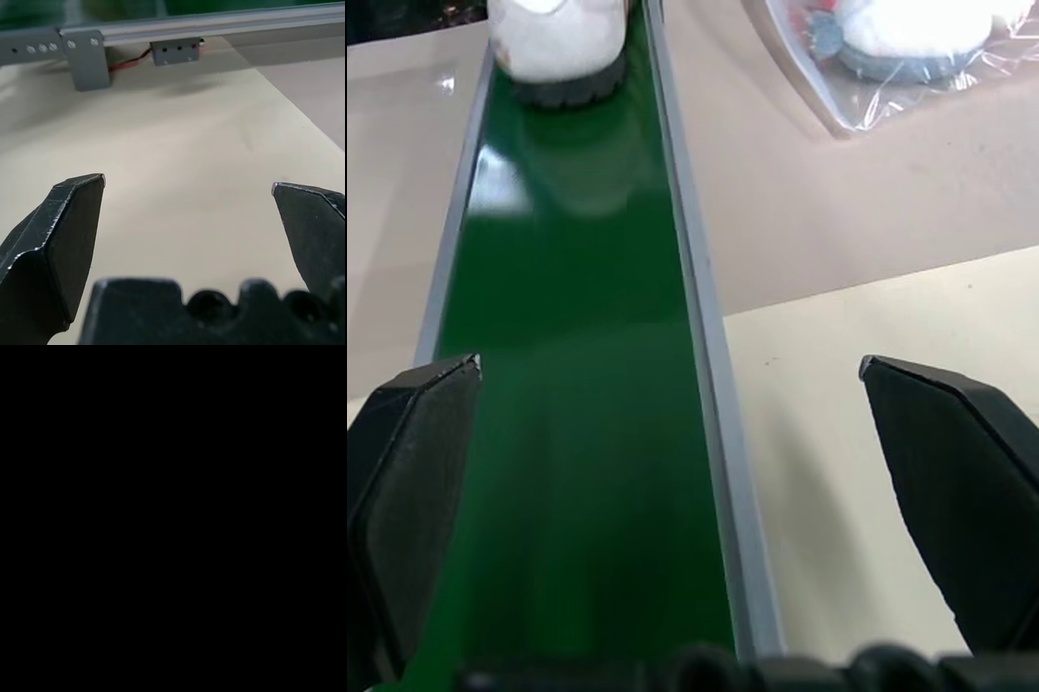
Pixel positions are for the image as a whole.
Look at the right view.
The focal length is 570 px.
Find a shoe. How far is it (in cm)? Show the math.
Position in the image: (557, 42)
Edges: (494, 54), (624, 54)
Size in pixels = 624 − 494 = 130 px
Actual size ≈ 5.9 cm
Depth = focal length × actual size ÷ size in pixels = 570 × 5.9 ÷ 130 = 25.9 cm
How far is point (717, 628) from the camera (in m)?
0.108
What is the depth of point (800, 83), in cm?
34.5
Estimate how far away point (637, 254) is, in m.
0.178
